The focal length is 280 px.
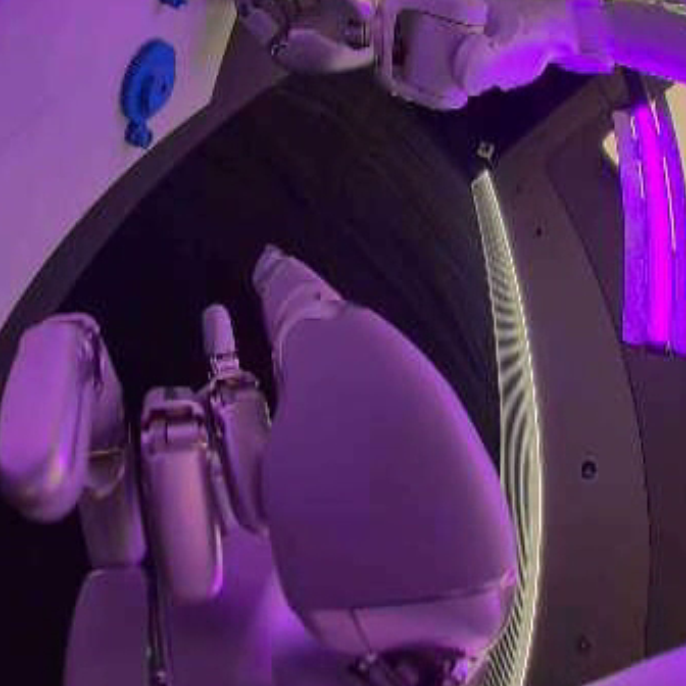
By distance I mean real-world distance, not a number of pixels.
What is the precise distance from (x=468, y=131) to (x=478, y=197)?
58.0 cm

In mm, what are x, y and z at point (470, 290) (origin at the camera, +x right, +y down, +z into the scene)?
(987, -322, 2006)

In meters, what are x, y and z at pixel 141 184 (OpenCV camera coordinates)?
(-0.237, -0.161, 0.254)

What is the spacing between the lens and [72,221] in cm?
14.7

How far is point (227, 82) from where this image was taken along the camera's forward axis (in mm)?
316

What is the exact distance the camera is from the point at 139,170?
23.5 cm

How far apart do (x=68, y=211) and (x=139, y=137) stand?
0.081 meters

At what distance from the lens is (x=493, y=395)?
6.385 ft

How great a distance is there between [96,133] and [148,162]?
12.9 centimetres

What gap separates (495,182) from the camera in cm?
257.9

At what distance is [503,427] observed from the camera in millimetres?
1821

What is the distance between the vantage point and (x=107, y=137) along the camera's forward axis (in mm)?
143

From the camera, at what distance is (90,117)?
0.114 m

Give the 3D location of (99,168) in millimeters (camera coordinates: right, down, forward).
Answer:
(-198, -124, 152)

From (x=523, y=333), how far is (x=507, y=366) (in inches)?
9.35

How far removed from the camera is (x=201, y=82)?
0.237 m
